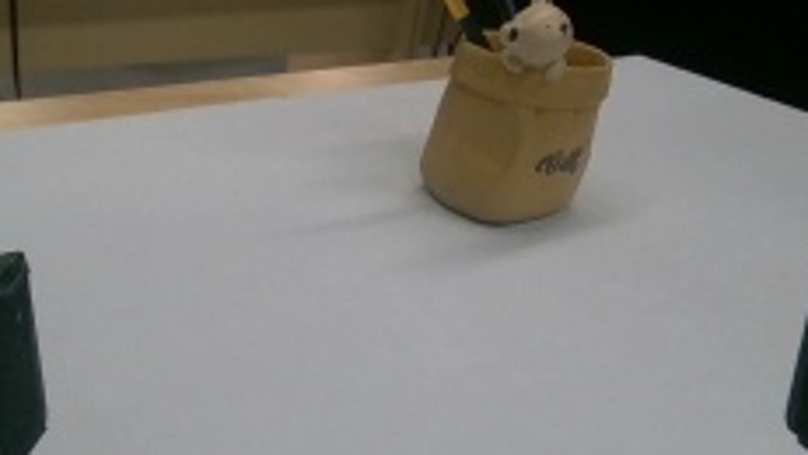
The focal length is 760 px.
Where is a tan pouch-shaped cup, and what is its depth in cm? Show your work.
Location: (508, 148)
Opposite edges: (484, 222), (532, 72)
Apparent span = √((532 - 484)² + (222 - 72)²) = 157 px
Actual span ≈ 7.2 cm
Depth = focal length × actual span / apparent span = 760 × 7.2 / 157 = 34.9 cm
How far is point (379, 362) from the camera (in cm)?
26.7
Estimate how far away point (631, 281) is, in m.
0.338
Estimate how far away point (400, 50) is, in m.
2.010
